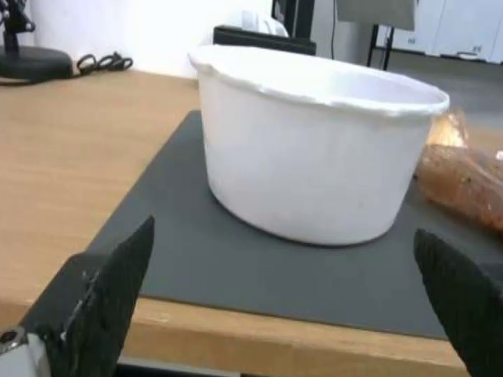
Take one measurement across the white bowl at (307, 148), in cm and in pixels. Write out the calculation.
Real size: about 17.4 cm
Edge pixels: (203, 127), (412, 170)
Size in the image = sqrt((412 - 203)^2 + (170 - 127)^2) = 213 px
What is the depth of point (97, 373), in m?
0.088
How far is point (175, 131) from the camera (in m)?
0.462
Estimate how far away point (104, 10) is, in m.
0.766
